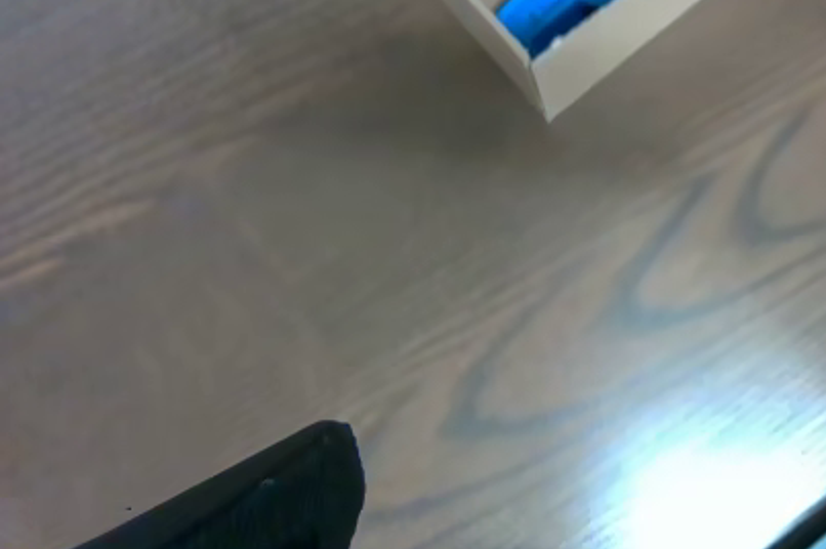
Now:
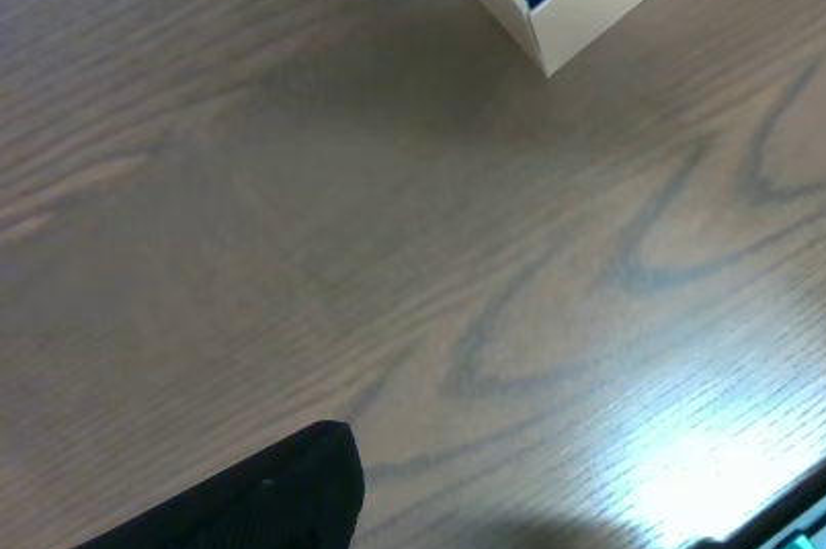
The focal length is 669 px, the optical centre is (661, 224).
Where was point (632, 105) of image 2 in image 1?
[631, 148]
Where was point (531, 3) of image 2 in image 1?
[532, 52]
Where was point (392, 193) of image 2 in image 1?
[395, 236]
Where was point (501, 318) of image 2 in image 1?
[501, 359]
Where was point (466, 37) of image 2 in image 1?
[469, 84]
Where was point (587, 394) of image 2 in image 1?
[587, 434]
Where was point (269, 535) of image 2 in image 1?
on the gripper
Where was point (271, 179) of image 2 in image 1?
[277, 222]
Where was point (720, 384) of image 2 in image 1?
[719, 423]
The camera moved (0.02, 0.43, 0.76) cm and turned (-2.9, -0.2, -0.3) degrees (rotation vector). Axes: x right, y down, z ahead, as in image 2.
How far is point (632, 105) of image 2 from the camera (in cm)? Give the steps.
Match in image 1: (631, 148)
Lens distortion: small
Corrected for the turn = (631, 148) rotated by (2.9, 0.2, 0.3) degrees = (634, 113)
Parallax in y = 113 - 105 = 8 px, too small to triangulate
Estimated depth ~ 41.0 cm
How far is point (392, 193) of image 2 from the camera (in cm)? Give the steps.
Match in image 1: (395, 236)
Lens distortion: small
Corrected for the turn = (395, 236) rotated by (2.9, 0.2, 0.3) degrees = (398, 201)
Parallax in y = 201 - 193 = 8 px, too small to triangulate
Estimated depth ~ 39.6 cm
